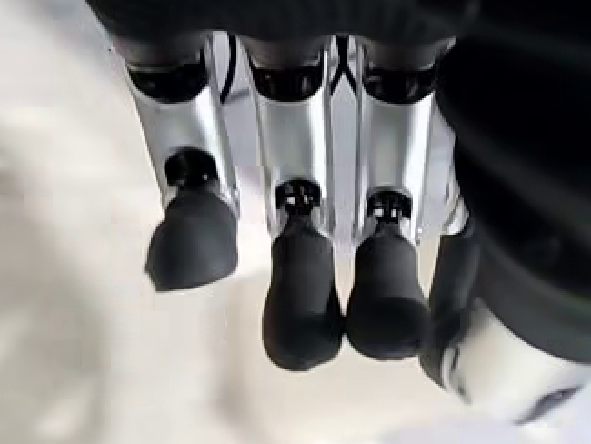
Estimate how far point 579,268 lies from point 479,346 in the physical scene. (Unit: centimeters) Leave out the unit. 4.0
What distance is point 477,137 from the camera at in centimeters? Leave out the unit. 6.7
Point 271,13 and point 297,99: how much farther off is the second one in centimeters? Leave out the unit. 6.4
Tell me the distance from the viewpoint to point 479,346. (Unit: centimeters) Leave out the unit. 10.8
Report the depth value at point 93,439. (Unit: centimeters) Leave out the unit. 20.9
